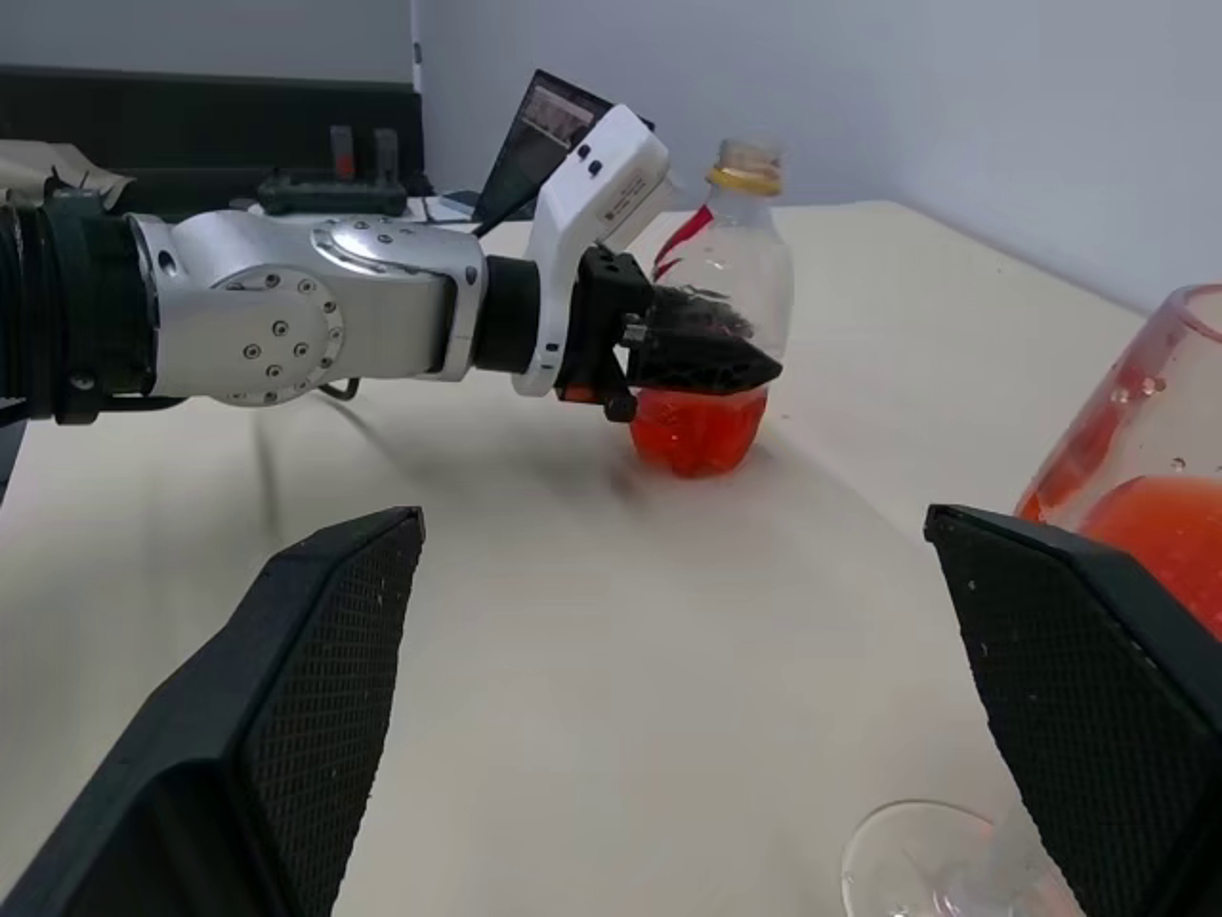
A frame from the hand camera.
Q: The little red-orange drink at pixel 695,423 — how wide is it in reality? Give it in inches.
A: 2.4 in.
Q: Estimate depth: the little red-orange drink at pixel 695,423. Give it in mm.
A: 353 mm.
